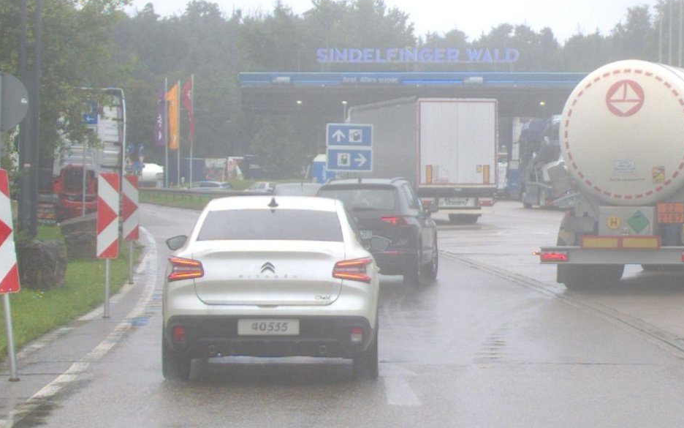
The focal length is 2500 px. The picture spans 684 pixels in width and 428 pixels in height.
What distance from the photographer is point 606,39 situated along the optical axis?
35217 millimetres

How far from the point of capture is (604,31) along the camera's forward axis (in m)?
35.2

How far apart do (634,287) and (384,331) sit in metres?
16.0

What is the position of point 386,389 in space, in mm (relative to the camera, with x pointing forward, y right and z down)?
(19617, 345, 1364)

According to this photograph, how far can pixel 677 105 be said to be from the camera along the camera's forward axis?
1374 inches

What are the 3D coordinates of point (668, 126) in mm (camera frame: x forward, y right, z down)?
(34890, 4567, -1211)

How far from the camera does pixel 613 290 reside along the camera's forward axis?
3491 cm

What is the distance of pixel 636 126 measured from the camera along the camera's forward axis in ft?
115

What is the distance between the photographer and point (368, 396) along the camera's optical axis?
19151 millimetres

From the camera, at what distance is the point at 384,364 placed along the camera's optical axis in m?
19.5

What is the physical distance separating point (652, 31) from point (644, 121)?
1273mm

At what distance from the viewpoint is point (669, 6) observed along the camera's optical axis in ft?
115

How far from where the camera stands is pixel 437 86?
256 ft

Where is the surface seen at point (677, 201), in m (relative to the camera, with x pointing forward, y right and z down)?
(34.66, 4.67, -0.18)
